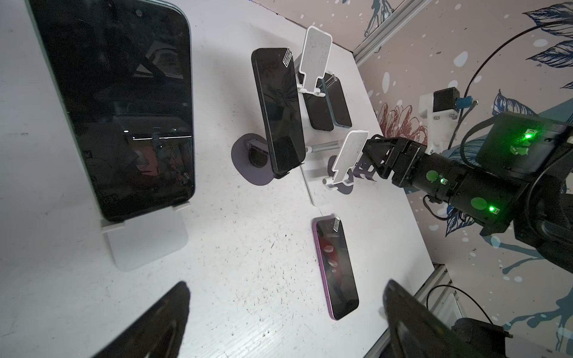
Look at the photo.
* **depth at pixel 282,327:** 271 millimetres
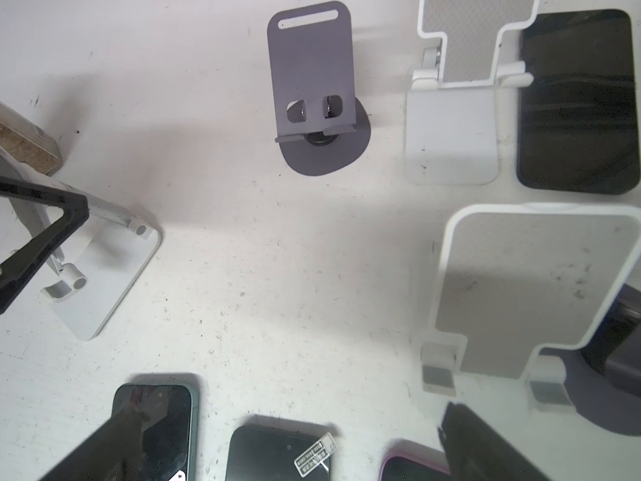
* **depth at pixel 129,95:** 347 millimetres
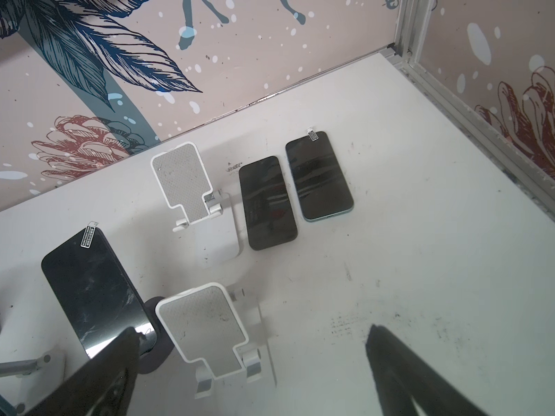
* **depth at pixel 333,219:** 330 millimetres
